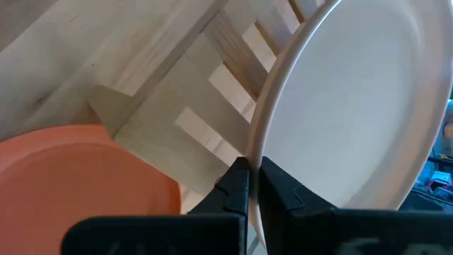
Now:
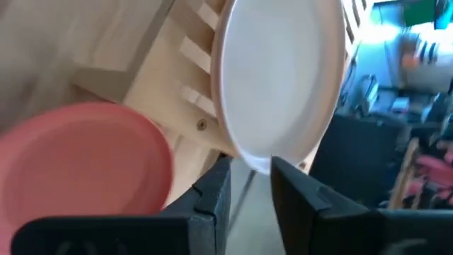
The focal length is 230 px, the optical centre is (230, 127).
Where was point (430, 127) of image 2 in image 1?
out of view
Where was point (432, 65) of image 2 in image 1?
out of view
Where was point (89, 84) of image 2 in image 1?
[98, 104]
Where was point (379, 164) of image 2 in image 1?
hidden
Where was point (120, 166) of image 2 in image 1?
[117, 203]
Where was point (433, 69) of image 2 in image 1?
out of view
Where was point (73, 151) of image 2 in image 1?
[68, 177]
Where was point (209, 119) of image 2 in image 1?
hidden
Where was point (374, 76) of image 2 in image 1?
hidden
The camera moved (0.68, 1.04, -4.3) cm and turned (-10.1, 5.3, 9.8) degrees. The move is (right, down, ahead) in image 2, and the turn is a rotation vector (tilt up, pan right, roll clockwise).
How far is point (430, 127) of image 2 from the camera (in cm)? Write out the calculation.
Match in image 1: out of view, so can't triangulate
Depth by eye ≈ 262.6 cm
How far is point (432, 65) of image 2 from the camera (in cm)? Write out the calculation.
Match in image 1: out of view, so can't triangulate
Depth by eye ≈ 320.2 cm
